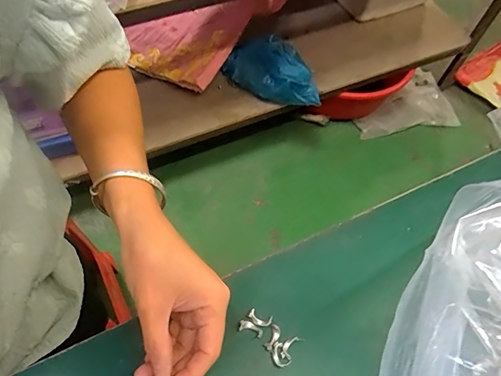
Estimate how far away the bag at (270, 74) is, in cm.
106.5
